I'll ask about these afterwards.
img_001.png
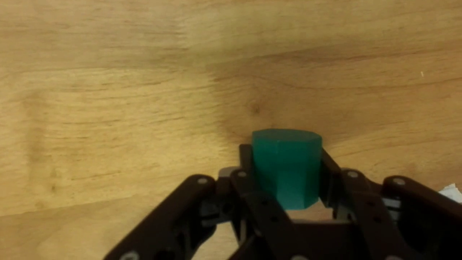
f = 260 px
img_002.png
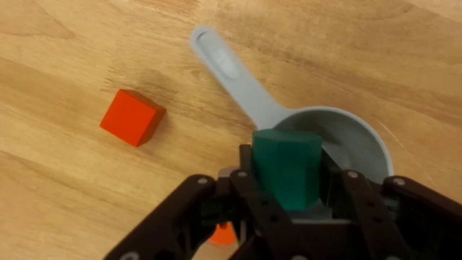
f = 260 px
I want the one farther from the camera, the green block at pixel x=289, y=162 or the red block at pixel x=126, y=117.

The red block

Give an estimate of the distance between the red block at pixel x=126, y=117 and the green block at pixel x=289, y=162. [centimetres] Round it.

Approximately 13 cm

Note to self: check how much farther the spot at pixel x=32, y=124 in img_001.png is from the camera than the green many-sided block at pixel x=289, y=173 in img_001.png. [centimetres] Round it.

Approximately 3 cm

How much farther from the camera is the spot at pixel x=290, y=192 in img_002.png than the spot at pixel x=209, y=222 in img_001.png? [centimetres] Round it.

2 cm

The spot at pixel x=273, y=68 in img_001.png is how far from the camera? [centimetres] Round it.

Approximately 16 cm

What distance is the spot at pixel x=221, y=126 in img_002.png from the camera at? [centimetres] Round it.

Approximately 23 cm

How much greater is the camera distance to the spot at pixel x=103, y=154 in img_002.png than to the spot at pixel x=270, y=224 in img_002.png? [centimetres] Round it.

Approximately 14 cm

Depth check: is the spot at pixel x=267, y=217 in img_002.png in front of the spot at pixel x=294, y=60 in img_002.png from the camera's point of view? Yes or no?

Yes

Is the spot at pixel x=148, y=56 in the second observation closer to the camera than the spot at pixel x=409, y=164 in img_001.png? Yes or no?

No

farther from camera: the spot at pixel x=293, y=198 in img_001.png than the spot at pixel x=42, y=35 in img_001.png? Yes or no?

No

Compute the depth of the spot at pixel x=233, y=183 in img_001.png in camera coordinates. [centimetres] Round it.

Approximately 12 cm

